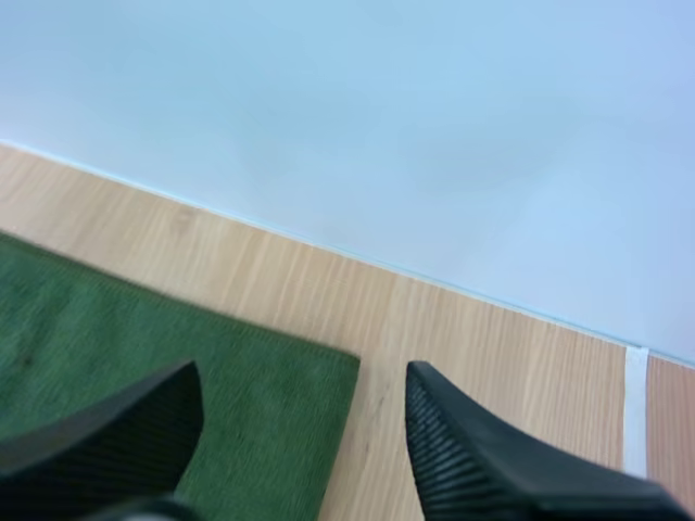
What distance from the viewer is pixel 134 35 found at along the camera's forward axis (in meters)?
0.14

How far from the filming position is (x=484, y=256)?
0.670ft

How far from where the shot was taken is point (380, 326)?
229mm

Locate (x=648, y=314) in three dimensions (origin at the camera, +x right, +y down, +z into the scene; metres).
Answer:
(0.145, 0.025, 0.204)

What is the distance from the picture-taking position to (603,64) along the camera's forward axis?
10.5 cm

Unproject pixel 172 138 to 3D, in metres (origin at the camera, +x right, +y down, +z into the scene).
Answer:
(-0.084, -0.059, 0.196)

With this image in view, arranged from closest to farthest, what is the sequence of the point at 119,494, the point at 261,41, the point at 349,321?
1. the point at 119,494
2. the point at 261,41
3. the point at 349,321

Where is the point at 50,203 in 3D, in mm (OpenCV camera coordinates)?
(-176, -35, 243)

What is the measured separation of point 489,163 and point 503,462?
110 millimetres

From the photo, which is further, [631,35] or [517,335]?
[517,335]

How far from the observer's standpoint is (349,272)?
0.789 ft

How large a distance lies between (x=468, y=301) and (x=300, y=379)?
0.10 m

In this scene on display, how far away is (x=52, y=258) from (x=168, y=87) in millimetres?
129

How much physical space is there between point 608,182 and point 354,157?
0.298 feet

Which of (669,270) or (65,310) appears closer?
(669,270)

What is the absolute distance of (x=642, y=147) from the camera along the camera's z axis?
123mm

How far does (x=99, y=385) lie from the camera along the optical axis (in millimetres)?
202

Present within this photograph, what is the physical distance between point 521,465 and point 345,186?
0.14 m

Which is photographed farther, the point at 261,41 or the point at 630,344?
the point at 630,344

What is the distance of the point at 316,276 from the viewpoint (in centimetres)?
23.8

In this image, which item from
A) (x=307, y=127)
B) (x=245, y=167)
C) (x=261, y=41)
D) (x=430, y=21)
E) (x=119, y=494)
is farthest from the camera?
(x=245, y=167)

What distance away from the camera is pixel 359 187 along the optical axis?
0.607 ft

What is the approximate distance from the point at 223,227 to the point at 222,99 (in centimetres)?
9.8
